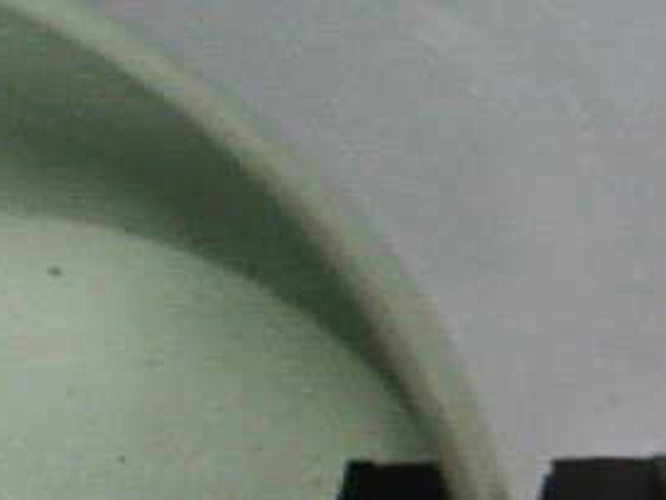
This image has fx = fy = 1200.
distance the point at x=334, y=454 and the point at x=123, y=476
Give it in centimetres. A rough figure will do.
3 centimeters
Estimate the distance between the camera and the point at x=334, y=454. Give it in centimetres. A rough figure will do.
16 centimeters
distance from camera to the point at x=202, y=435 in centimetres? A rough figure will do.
16 centimeters
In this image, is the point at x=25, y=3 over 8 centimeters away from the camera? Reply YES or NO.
YES
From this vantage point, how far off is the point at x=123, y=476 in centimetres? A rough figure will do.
16 centimeters
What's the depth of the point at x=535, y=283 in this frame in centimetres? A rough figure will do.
15 centimeters
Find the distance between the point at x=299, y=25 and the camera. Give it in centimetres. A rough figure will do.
15 centimeters
